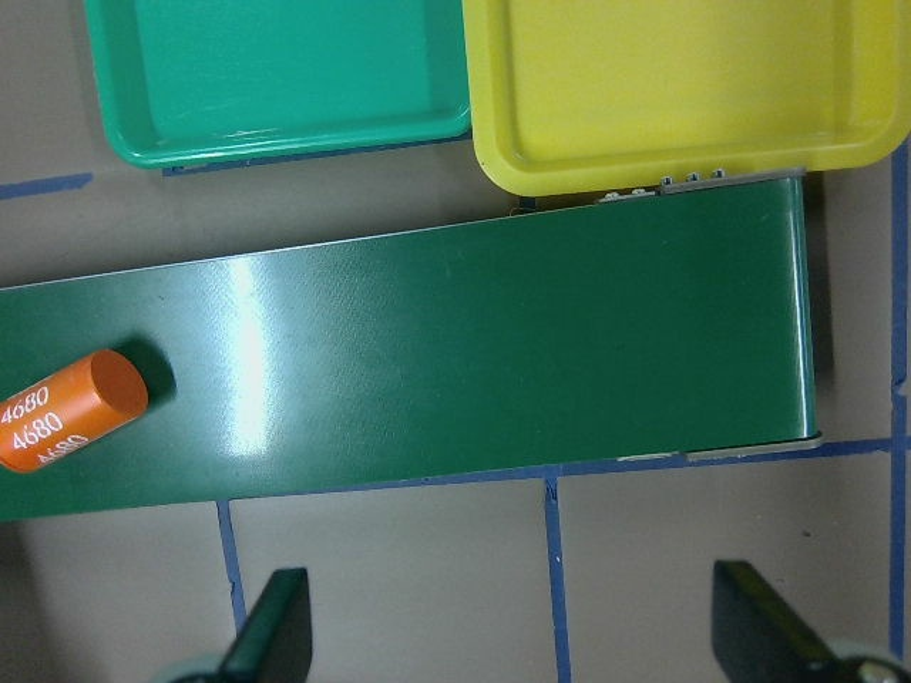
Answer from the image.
Would a person carrying the green tray at 204,78 over to the yellow tray at 599,93 have to move it toward the right or the left side of the photo?
right
Considering only straight-line distance, is the orange cylinder at 96,394 more than 70 cm from the gripper's fingertips? Yes or no?
no
Is advancing the gripper 60 cm enough to take its fingertips past the green tray at 204,78? Yes or no?
yes
